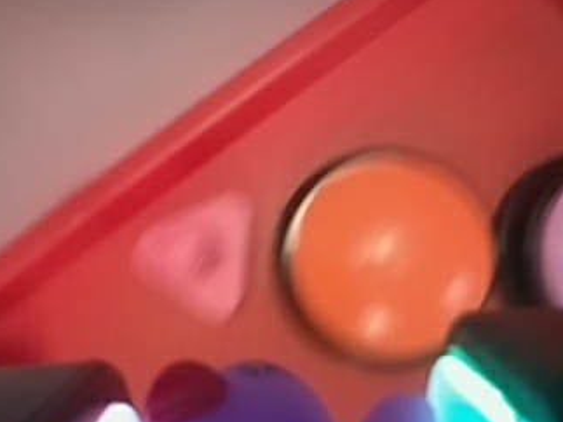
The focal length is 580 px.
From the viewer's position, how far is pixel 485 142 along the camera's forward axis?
25.9 cm

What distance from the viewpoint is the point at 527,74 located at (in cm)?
26.1

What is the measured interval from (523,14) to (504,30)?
0.013m

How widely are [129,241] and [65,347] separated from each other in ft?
0.177

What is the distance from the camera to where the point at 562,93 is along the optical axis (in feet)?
0.853

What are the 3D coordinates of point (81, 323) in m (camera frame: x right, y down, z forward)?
(-0.088, 0.049, 0.252)

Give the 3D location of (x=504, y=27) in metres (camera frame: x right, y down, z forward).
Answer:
(0.104, -0.086, 0.263)

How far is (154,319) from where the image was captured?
25.2cm

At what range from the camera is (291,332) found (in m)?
0.251

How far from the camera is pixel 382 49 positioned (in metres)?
0.263

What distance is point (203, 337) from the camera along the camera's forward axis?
0.826 ft

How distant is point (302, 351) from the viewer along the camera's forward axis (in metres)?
0.250

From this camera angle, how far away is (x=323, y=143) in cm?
25.9

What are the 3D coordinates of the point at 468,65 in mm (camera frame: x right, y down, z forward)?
(86, -67, 262)
